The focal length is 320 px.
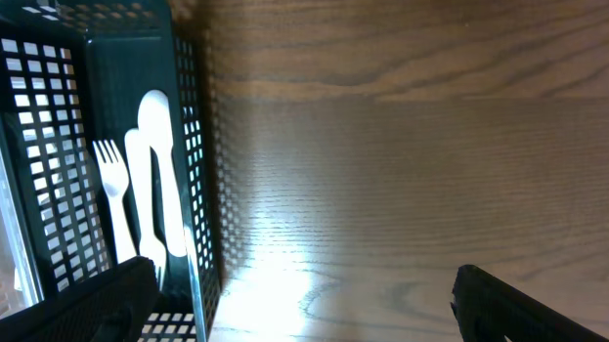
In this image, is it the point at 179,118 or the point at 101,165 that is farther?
the point at 101,165

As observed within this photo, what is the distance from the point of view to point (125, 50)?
27.2 centimetres

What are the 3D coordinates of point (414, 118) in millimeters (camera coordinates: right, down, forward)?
(99, -47, 283)

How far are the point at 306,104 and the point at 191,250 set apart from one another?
154 mm

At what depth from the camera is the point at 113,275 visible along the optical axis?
0.083 metres

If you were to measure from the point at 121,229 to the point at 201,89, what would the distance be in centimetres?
15.6

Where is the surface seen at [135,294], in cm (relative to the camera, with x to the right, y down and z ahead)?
(-4.7, 3.4, 8.7)

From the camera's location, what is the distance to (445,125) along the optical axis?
28.3 centimetres

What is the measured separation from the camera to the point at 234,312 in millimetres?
338

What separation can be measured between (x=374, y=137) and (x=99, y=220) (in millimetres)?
269

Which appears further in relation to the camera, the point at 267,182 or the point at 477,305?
the point at 267,182

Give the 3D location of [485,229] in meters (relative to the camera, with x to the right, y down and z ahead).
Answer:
(0.174, 0.056, 0.305)

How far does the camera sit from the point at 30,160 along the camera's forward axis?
0.227m

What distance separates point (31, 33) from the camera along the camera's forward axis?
0.225 metres

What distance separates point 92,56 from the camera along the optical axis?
0.896 feet

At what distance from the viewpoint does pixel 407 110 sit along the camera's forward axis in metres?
0.282

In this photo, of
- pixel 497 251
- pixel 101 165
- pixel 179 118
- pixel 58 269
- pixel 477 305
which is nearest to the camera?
pixel 477 305

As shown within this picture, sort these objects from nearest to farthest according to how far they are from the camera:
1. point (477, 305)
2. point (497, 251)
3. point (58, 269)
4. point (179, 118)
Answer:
1. point (477, 305)
2. point (179, 118)
3. point (58, 269)
4. point (497, 251)

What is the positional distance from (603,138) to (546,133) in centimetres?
4.9

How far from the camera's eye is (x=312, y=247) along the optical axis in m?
0.316

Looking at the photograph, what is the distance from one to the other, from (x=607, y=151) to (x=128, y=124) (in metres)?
0.432

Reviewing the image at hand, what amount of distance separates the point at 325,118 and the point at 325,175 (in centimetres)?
5.3
